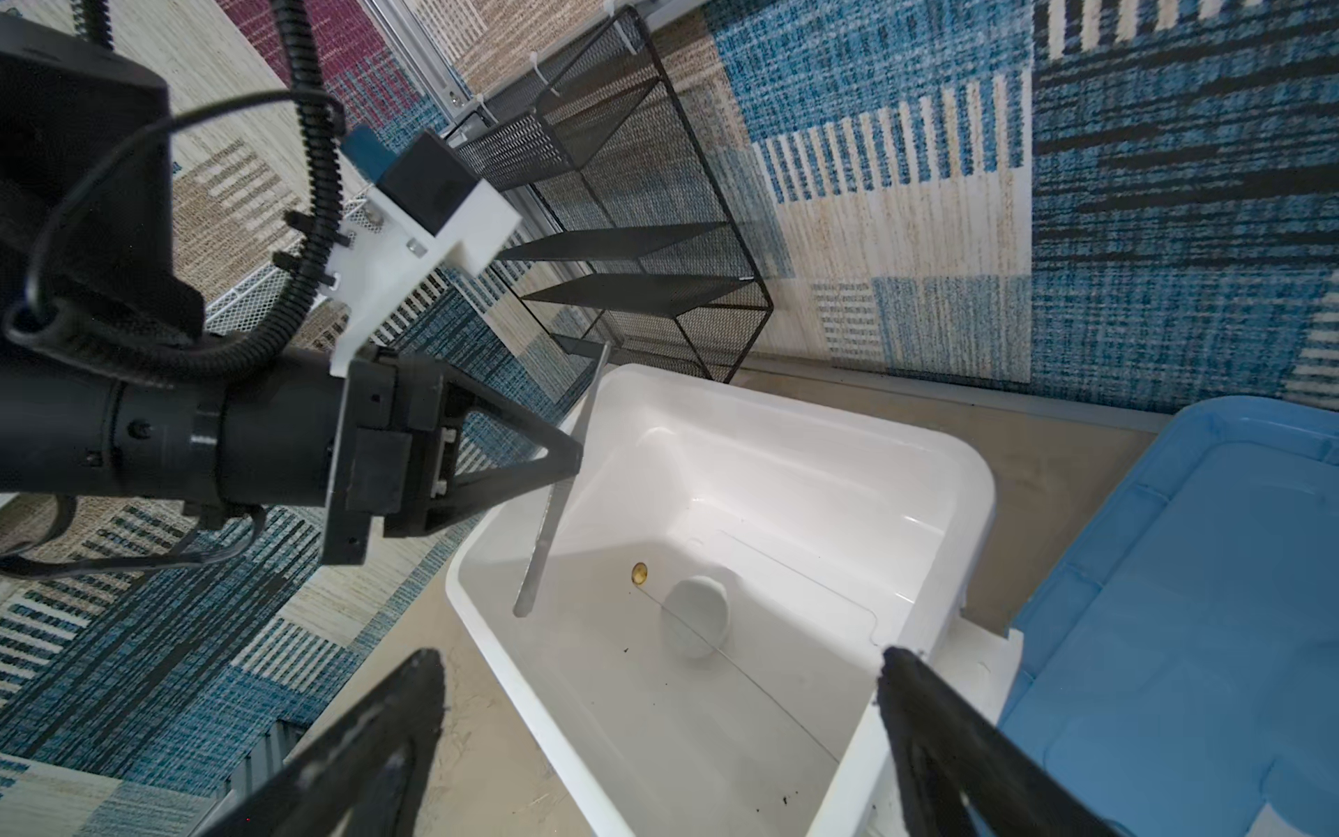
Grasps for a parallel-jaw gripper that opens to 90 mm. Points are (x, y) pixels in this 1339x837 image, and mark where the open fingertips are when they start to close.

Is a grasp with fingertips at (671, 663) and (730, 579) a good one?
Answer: Yes

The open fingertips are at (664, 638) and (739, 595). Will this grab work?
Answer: Yes

